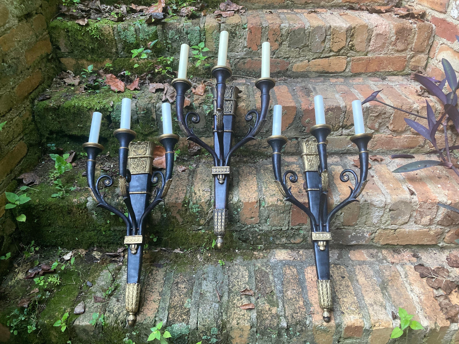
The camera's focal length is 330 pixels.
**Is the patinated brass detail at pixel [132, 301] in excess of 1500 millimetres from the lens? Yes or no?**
no

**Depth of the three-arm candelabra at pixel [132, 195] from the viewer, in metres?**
0.934 metres

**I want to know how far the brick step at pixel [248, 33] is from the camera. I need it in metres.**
1.224 metres

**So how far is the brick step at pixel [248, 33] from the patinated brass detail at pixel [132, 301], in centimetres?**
98.9 centimetres

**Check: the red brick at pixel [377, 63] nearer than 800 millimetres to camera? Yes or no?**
no

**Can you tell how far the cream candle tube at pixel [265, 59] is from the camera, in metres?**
0.906 metres

